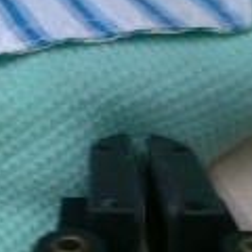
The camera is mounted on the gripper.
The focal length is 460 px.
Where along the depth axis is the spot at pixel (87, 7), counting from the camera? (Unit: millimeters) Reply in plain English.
I'd estimate 108 mm.
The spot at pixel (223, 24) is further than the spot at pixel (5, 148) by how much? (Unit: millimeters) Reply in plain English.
26 mm.
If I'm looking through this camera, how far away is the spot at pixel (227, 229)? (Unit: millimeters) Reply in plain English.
It's about 72 mm away.
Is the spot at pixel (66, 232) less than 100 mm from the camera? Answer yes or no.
yes
